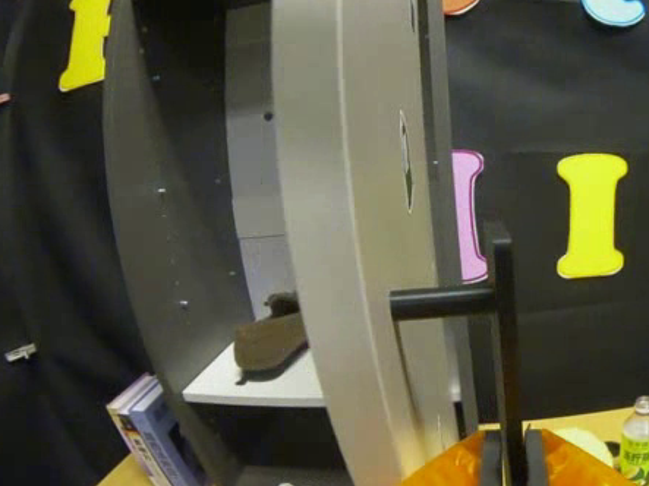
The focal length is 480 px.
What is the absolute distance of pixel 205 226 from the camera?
0.711 meters

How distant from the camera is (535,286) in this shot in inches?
37.17

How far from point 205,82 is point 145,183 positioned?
24.3 cm

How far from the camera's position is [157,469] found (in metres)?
0.730

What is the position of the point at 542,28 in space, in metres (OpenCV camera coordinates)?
(0.413, -0.520, 0.828)

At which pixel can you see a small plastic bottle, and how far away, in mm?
(639, 441), 512 mm

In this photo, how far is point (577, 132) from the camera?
855 mm

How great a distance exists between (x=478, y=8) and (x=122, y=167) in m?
0.778

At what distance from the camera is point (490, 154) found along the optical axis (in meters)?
0.913

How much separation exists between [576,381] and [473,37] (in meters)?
0.923

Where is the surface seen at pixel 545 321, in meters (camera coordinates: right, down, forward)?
(0.473, 0.202, 0.954)

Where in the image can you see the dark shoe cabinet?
(175, 191)

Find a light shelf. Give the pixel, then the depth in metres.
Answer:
[276, 391], 0.555 metres

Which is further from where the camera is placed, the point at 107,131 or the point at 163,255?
the point at 163,255

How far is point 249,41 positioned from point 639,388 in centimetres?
120.1

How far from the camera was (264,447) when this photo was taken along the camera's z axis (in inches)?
29.45

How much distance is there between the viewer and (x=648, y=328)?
892mm

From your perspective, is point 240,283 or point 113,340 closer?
point 240,283

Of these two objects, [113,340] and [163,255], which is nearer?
[163,255]

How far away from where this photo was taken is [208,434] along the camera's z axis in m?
0.614
